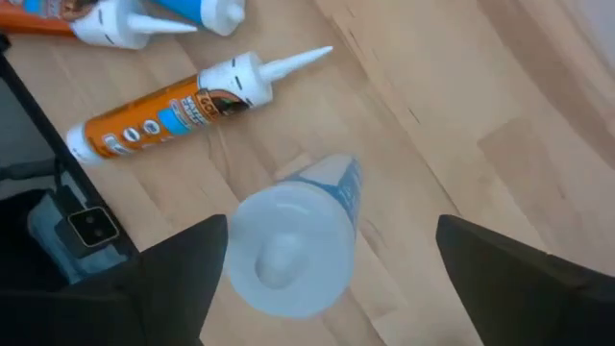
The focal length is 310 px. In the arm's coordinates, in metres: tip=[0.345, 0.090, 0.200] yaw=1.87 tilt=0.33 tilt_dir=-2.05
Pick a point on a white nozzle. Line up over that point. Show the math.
White nozzle: at (274, 70)
Spot straight below the gripper: (334, 227)
Error right in the picture: about -0.082 m
Error up in the picture: about 0.090 m
Picture right, in the arm's axes = (cos(yaw), sin(yaw)) = (cos(1.87), sin(1.87)) = (-0.295, 0.956)
Picture up, in the arm's axes = (-sin(yaw), cos(yaw)) = (-0.956, -0.295)
Move = error right * picture right + error up * picture up = -0.082 * (-0.295, 0.956) + 0.090 * (-0.956, -0.295) = (-0.062, -0.105) m
Goal = tip + move = (0.345, 0.090) + (-0.062, -0.105) = (0.283, -0.015) m
Distance to move = sqrt((-0.062)^2 + (-0.105)^2) = 0.122 m
Lined up already (within 0.02 m)? 0.122 >= 0.02, so no
